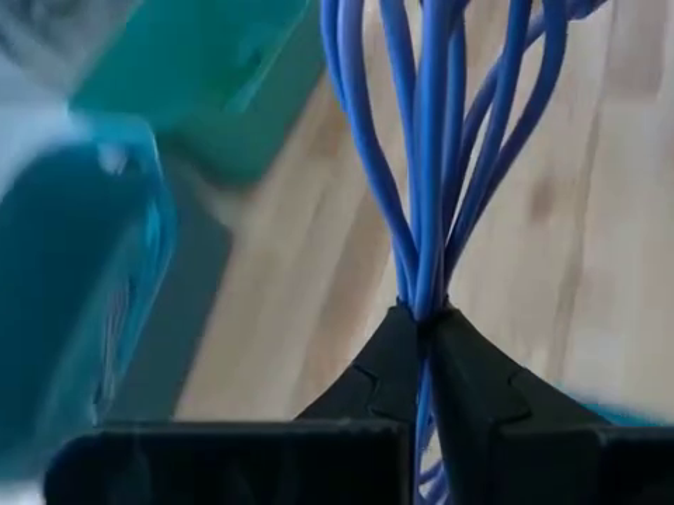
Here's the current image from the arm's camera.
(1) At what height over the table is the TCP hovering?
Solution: 21.2 cm.
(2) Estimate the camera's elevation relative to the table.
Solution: 31.6 cm.
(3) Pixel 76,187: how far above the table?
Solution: 6.7 cm.
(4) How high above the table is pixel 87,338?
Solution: 0.0 cm.
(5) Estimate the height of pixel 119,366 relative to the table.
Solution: 6.4 cm.
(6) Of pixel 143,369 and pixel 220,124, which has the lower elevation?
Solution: Pixel 143,369.
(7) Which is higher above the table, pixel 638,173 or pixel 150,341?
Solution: Pixel 150,341.
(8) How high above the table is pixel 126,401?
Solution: 4.0 cm.
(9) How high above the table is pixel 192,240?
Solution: 3.6 cm.
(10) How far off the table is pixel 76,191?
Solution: 6.4 cm.
